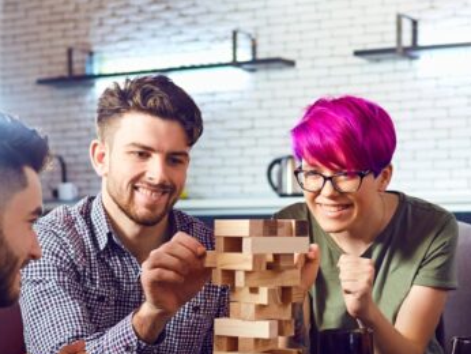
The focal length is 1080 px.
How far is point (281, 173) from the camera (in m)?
7.320
